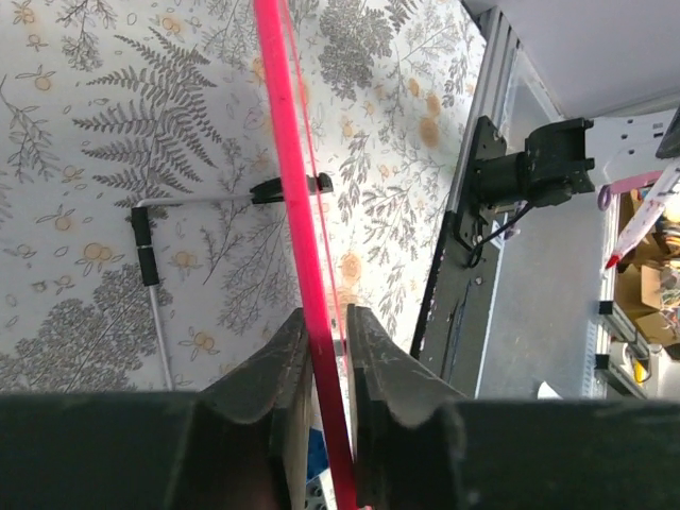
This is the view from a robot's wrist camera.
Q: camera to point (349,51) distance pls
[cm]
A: Somewhere near 47.9 cm.
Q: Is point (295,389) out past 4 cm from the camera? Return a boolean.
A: true
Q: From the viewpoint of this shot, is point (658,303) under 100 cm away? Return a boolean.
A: false
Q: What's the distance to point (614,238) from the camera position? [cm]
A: That's 100.0 cm.
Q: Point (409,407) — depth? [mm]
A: About 70 mm.
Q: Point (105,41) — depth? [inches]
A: Estimated at 12.3 in.
